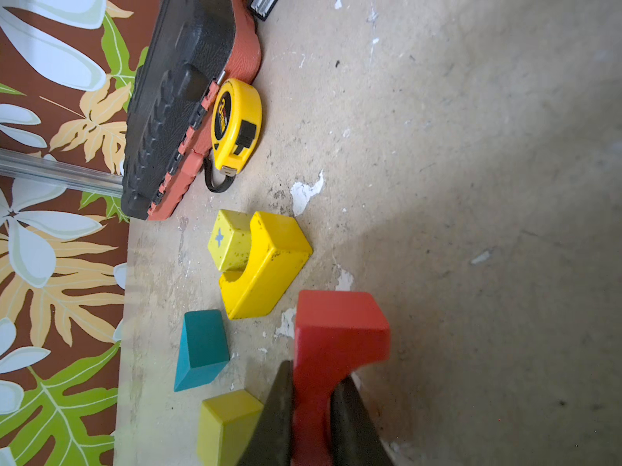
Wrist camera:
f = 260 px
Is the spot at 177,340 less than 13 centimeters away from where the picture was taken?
no
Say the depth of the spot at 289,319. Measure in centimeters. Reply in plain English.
The estimated depth of the spot at 289,319 from the camera is 15.8 centimeters.
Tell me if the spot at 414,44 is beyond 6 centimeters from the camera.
yes
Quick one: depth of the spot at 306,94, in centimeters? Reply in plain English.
In this image, the depth of the spot at 306,94 is roughly 17.1 centimeters.
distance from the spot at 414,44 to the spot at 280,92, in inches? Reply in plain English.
The straight-line distance between the spot at 414,44 and the spot at 280,92 is 4.2 inches.
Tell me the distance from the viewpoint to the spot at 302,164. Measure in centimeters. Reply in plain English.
The camera sees the spot at 302,164 at a depth of 16.5 centimeters.
